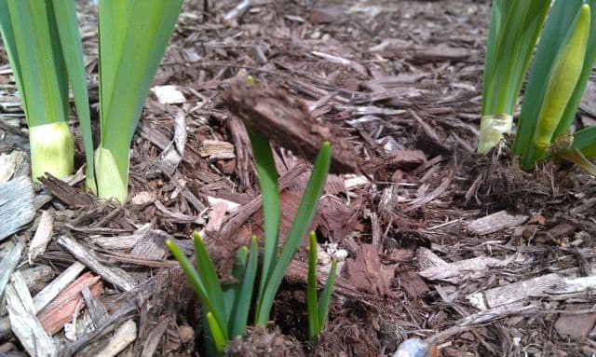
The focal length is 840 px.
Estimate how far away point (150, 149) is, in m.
0.509
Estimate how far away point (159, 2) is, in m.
0.405
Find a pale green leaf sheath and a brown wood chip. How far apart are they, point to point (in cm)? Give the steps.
Pale green leaf sheath: pixel (561, 84), depth ≈ 46.3 cm
Brown wood chip: pixel (289, 124), depth ≈ 34.5 cm
Difference across the image ≈ 15.1 cm
Depth difference = 46.3 − 34.5 = 11.8 cm
Distance = √(difference across the image² + depth difference²) = √(15.1² + 11.8²) = 19.2 cm
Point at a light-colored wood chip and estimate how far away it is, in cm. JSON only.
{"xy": [514, 292], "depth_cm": 44.5}
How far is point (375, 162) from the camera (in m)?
0.530
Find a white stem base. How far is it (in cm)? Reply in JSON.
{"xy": [51, 150], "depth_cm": 45.9}
